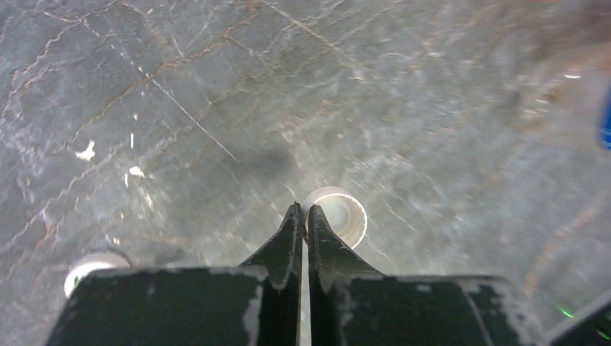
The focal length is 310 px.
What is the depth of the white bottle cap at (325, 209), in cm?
14.6
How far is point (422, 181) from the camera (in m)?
0.233
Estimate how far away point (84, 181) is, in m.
0.164
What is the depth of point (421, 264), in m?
0.253
